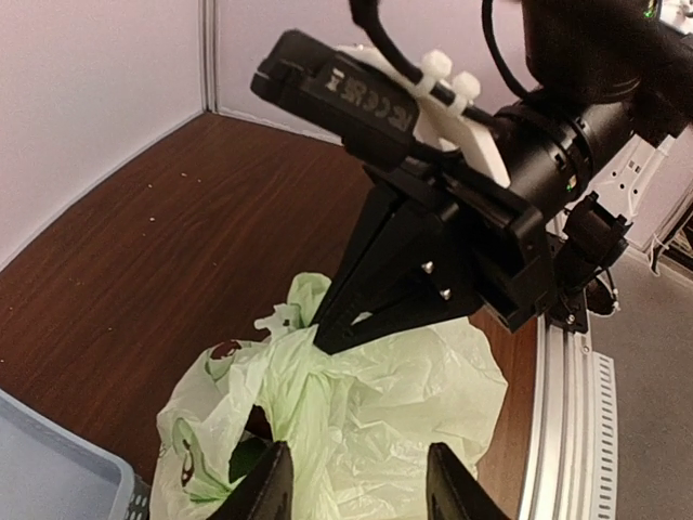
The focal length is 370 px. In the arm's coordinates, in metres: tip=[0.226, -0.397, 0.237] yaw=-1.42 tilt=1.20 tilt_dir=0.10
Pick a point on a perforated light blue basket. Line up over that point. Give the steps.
Perforated light blue basket: at (82, 484)
Going straight down, the gripper lands at: (333, 503)
Offset right in the image ≈ -0.220 m
Offset up in the image ≈ -0.011 m (measured in the arm's xy plane; from this camera angle, the point appears above the landing spot)
Image right, in the arm's axes = (cos(yaw), sin(yaw)) = (cos(-1.42), sin(-1.42)) = (0.150, -0.989)
Image up, in the arm's axes = (-sin(yaw), cos(yaw)) = (0.989, 0.150)
Move = offset right · image right + offset up · image up = -0.220 · (0.150, -0.989) + (-0.011) · (0.989, 0.150) = (-0.044, 0.216) m
Goal = tip + move = (0.226, -0.397) + (-0.044, 0.216) = (0.182, -0.181) m
Length of the move = √((-0.044)² + 0.216²) = 0.220 m
Lined up already (within 0.02 m)? 0.220 ≥ 0.02, so no
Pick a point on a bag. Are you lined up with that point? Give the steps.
Bag: at (360, 414)
Going straight down, the gripper lands at: (333, 503)
Offset right in the image ≈ 0.012 m
Offset up in the image ≈ 0.051 m
Image right, in the arm's axes = (cos(yaw), sin(yaw)) = (cos(-1.42), sin(-1.42)) = (0.150, -0.989)
Image up, in the arm's axes = (-sin(yaw), cos(yaw)) = (0.989, 0.150)
Move = offset right · image right + offset up · image up = 0.012 · (0.150, -0.989) + 0.051 · (0.989, 0.150) = (0.052, -0.004) m
Goal = tip + move = (0.226, -0.397) + (0.052, -0.004) = (0.278, -0.401) m
Length of the move = √(0.052² + (-0.004)²) = 0.052 m
Lined up (within 0.02 m)? 0.052 ≥ 0.02, so no
